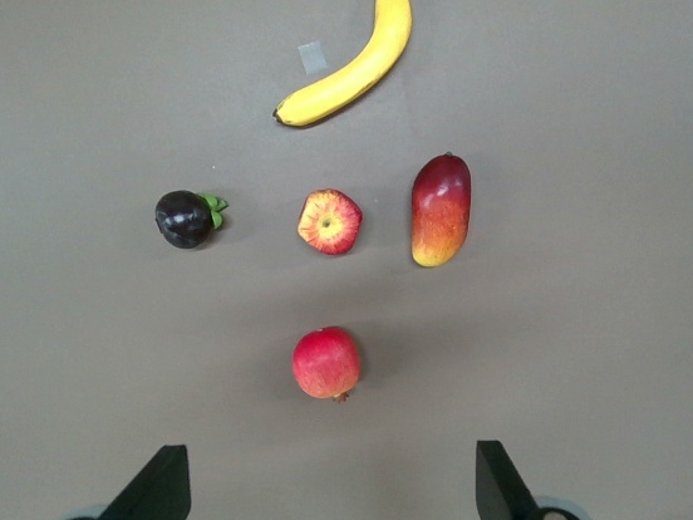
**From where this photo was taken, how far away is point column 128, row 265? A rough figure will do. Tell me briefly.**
Close to 0.57 m.

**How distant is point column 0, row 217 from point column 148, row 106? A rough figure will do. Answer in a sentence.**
I'd say 0.22 m.

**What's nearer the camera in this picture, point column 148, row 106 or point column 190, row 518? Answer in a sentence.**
Point column 148, row 106 is closer.

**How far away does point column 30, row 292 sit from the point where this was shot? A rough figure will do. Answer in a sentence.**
It's about 0.58 m away.

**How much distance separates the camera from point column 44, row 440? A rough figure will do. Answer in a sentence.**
I'd estimate 0.62 m.

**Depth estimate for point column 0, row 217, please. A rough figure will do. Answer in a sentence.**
The camera is 0.56 m from point column 0, row 217.

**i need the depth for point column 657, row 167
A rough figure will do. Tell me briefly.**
About 0.54 m.

